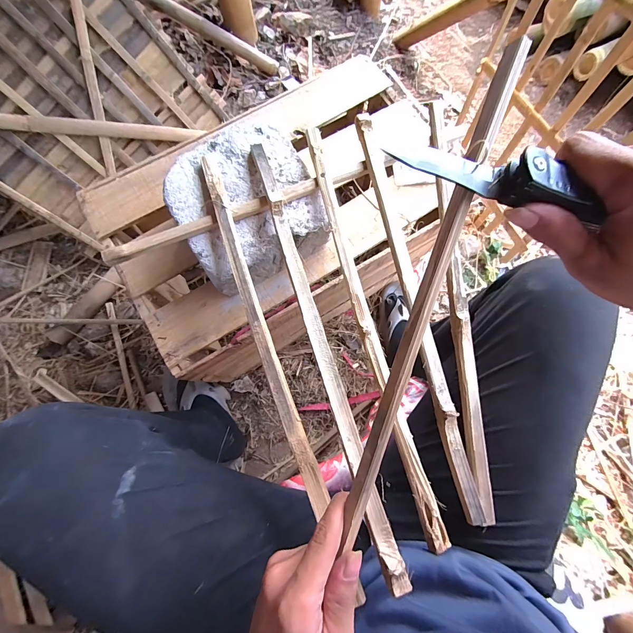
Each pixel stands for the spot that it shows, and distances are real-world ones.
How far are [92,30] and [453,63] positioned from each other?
110.7 centimetres

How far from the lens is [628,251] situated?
16.2 centimetres

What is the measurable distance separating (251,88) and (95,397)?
3.420ft

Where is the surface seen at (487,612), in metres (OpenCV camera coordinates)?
(0.150, 0.258, 0.264)

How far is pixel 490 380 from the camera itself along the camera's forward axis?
348 mm

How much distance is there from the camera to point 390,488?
0.38m

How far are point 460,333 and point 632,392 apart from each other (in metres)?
0.79

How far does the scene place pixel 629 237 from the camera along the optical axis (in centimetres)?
16.0

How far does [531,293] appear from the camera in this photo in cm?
33.9

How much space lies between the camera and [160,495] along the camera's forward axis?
0.30 meters

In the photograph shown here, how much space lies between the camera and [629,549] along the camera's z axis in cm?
69.7

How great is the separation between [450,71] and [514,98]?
50.5 centimetres

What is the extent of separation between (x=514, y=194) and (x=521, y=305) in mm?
216

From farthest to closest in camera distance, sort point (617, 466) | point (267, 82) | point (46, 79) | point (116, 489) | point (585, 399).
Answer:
1. point (267, 82)
2. point (617, 466)
3. point (46, 79)
4. point (585, 399)
5. point (116, 489)

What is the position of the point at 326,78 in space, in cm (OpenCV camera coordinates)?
(1.8, -44.7, 56.7)

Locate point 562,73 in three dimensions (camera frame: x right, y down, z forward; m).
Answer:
(0.498, -0.493, 0.612)

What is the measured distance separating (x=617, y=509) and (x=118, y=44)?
1.59m

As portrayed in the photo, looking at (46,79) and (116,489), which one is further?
(46,79)

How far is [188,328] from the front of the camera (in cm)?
46.5

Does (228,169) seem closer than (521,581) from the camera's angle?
No

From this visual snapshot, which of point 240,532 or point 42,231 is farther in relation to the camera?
point 42,231

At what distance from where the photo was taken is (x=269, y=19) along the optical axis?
105.3 centimetres

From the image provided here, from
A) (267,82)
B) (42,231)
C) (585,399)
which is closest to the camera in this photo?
(585,399)
